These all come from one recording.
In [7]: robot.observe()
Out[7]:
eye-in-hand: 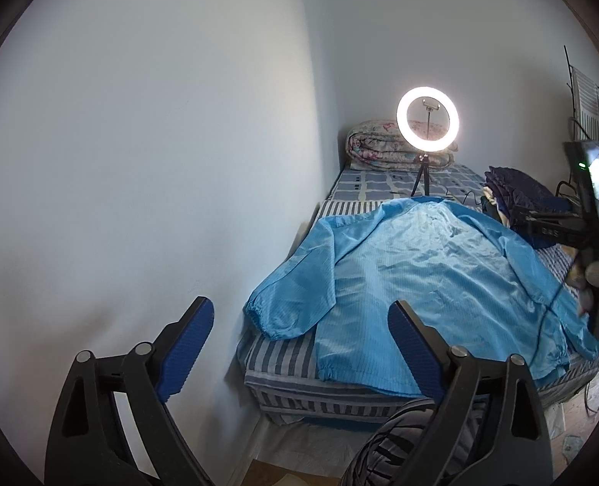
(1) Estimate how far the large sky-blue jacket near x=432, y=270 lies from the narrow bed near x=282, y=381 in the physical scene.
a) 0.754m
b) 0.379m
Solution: b
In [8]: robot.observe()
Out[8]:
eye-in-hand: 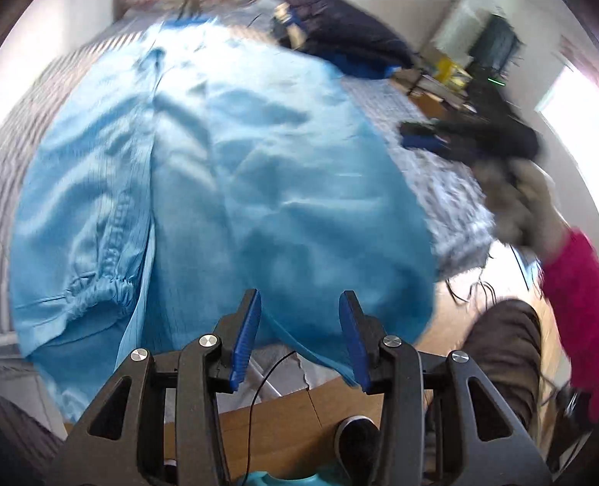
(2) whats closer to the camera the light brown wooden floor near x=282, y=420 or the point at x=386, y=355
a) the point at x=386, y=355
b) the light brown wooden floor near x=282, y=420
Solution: a
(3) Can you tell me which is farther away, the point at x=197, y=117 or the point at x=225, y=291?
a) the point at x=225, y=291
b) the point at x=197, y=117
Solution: b
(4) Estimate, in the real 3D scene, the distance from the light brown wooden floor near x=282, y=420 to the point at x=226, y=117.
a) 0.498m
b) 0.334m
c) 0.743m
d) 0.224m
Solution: a
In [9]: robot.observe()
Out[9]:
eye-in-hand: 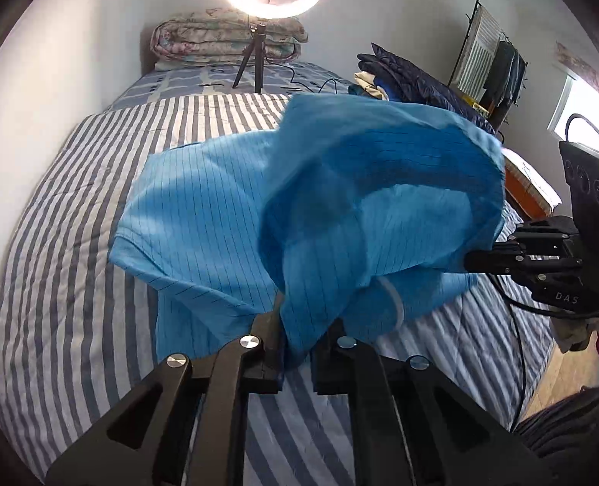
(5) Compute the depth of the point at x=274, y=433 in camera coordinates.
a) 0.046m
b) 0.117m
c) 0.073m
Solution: b
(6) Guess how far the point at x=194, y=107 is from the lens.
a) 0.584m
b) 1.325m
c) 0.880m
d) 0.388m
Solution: d
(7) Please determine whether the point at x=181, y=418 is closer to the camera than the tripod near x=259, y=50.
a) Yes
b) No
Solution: a
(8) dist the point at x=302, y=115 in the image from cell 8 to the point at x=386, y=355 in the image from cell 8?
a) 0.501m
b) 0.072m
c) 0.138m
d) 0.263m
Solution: d
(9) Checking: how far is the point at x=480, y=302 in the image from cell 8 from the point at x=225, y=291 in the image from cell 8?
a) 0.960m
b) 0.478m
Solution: a
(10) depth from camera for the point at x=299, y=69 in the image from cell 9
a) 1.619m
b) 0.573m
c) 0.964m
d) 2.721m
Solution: c
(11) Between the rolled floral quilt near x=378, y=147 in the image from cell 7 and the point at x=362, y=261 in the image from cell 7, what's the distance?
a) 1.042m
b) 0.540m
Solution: a
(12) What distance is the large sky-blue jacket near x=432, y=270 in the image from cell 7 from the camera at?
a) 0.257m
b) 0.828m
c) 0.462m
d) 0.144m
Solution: c
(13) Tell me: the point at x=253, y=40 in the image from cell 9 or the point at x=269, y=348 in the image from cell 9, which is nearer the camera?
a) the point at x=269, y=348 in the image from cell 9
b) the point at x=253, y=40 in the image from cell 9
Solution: a
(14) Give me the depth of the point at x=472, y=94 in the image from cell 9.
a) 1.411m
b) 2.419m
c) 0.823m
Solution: a
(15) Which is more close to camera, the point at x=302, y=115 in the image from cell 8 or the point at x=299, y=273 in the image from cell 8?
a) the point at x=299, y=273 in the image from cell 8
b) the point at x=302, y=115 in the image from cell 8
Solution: a
